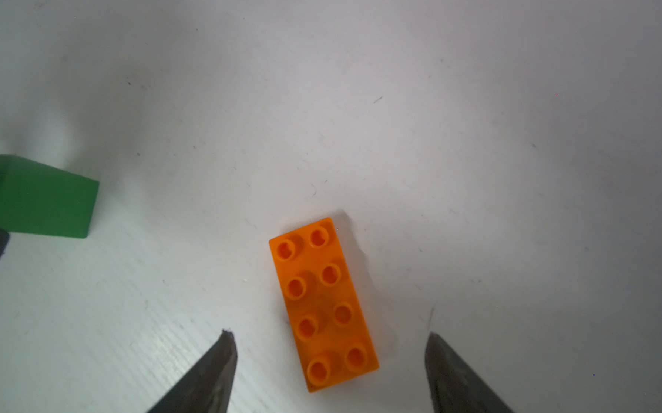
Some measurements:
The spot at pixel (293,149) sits 13.7 centimeters from the camera.
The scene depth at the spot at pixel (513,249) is 12.0 centimeters.
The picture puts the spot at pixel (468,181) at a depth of 12.8 centimeters.
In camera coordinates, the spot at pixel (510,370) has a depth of 11.1 centimeters.
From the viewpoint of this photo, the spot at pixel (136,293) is 12.6 centimeters away.
